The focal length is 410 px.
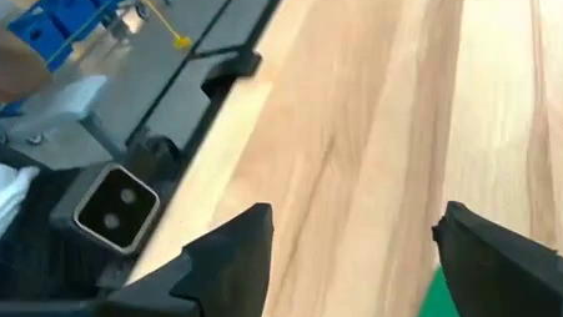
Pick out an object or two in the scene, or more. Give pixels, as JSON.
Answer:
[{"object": "green block", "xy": [445, 308]}]

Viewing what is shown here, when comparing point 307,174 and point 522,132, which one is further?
point 307,174

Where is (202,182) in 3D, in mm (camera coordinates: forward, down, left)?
(284, 16, 53)

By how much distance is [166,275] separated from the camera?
6.8 cm

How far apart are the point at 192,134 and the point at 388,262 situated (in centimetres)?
20.0

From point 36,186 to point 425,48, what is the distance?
0.672 meters

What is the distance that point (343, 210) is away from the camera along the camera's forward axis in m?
0.212

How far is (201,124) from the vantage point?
33.2 cm

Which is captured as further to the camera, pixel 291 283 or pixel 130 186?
pixel 130 186

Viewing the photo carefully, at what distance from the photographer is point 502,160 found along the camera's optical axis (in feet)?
0.603

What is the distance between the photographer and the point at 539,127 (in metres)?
0.184

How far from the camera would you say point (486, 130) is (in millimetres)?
198

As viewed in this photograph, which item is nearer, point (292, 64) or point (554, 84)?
point (554, 84)

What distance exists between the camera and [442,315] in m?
0.154

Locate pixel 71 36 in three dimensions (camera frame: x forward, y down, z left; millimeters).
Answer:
(2981, -863, 1471)

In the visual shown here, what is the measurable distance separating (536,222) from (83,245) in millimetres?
237

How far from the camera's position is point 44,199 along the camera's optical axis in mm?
667

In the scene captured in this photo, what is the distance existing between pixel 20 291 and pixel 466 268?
1.987 feet
